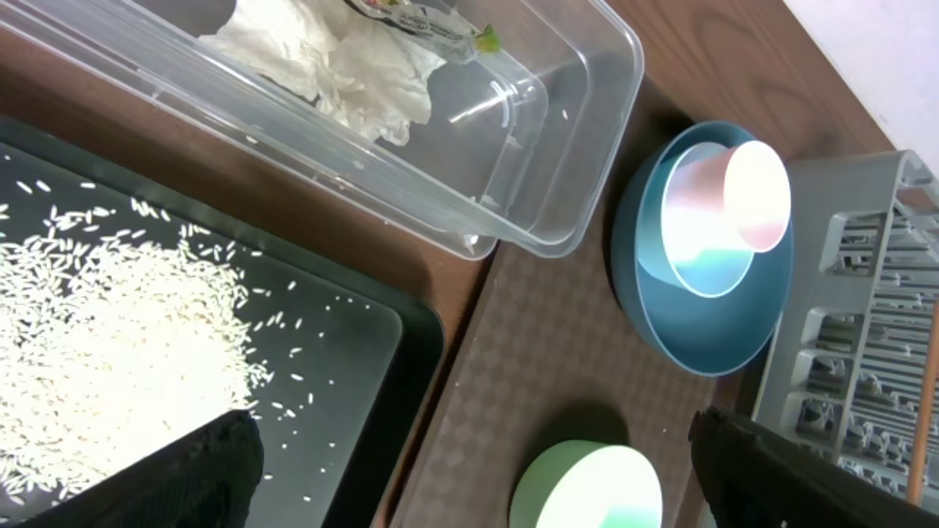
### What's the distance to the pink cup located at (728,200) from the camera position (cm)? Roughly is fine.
Approx. 31 centimeters.

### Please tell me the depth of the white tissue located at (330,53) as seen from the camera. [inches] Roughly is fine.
Approx. 9 inches.

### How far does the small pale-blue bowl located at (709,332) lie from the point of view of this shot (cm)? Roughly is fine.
Approx. 41 centimeters.

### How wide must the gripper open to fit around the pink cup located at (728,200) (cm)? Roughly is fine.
Approx. 9 centimeters.

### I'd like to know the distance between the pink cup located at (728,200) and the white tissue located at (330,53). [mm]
Approx. 258 millimeters.

